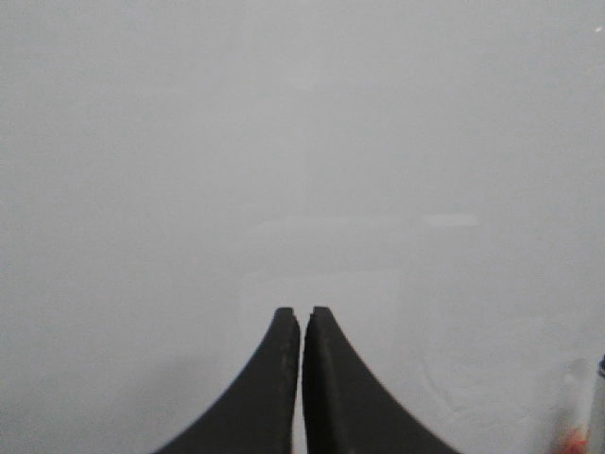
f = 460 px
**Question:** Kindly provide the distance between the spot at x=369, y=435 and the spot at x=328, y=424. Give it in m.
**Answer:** 0.007

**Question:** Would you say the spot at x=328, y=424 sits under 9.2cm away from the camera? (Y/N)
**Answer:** Y

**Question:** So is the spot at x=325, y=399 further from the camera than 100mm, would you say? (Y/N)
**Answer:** N

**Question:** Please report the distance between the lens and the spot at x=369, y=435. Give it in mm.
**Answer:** 65

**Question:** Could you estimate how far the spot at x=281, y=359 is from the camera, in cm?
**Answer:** 8.7

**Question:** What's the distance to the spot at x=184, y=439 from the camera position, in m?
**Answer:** 0.063

